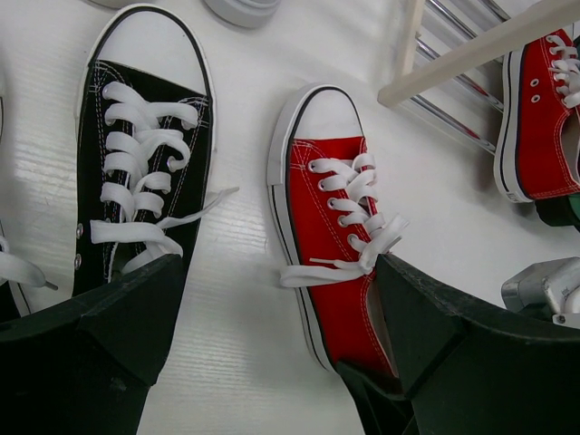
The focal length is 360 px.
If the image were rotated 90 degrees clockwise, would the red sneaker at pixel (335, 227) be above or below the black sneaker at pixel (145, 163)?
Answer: below
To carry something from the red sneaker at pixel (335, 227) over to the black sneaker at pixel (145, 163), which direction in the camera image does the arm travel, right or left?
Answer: left
